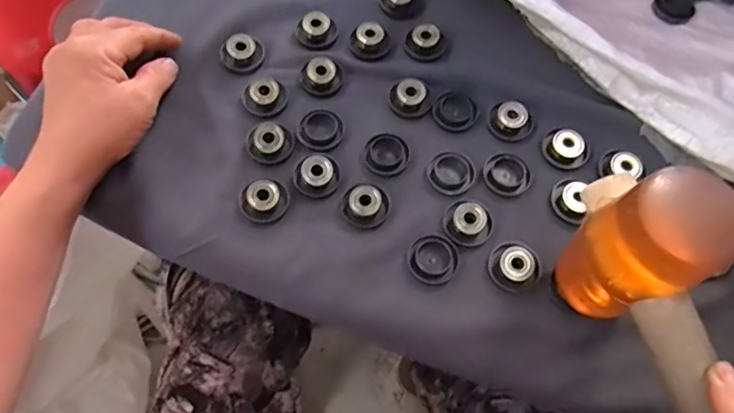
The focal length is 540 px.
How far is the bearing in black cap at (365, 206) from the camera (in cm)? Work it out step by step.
Endpoints: (341, 206), (390, 206)
Actual span ≈ 3.4 cm
Apparent span = 390 − 341 = 49 px
Distance = focal length × actual span ÷ apparent span = 540 × 3.4 ÷ 49 = 37.5 cm
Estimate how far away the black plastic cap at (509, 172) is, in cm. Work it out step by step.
Endpoints: (483, 175), (530, 175)
Actual span ≈ 3.4 cm
Apparent span = 530 − 483 = 47 px
Distance = focal length × actual span ÷ apparent span = 540 × 3.4 ÷ 47 = 39.1 cm
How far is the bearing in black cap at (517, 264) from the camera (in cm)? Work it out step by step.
Endpoints: (487, 267), (540, 267)
Actual span ≈ 3.5 cm
Apparent span = 540 − 487 = 53 px
Distance = focal length × actual span ÷ apparent span = 540 × 3.5 ÷ 53 = 35.7 cm
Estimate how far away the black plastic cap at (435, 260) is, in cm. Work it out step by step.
Endpoints: (432, 235), (432, 285)
Actual span ≈ 3.3 cm
Apparent span = 285 − 235 = 50 px
Distance = focal length × actual span ÷ apparent span = 540 × 3.3 ÷ 50 = 35.6 cm
